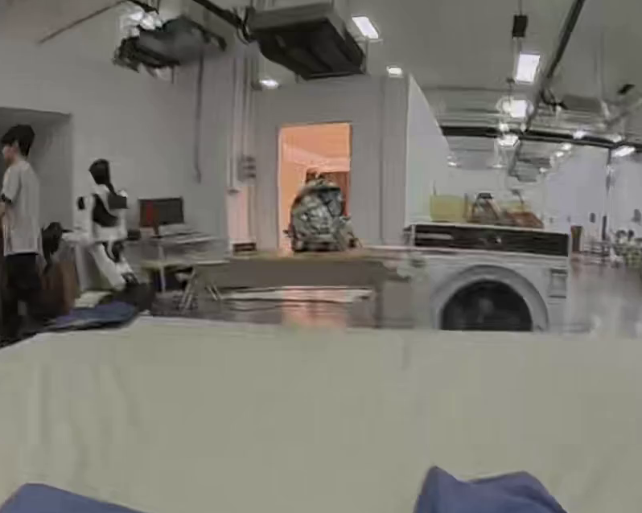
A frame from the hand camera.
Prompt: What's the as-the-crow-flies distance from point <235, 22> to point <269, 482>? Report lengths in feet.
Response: 21.3 ft

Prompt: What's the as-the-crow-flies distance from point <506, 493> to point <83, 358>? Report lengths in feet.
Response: 3.1 ft

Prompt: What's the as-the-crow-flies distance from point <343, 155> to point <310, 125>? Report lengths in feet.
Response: 2.3 ft

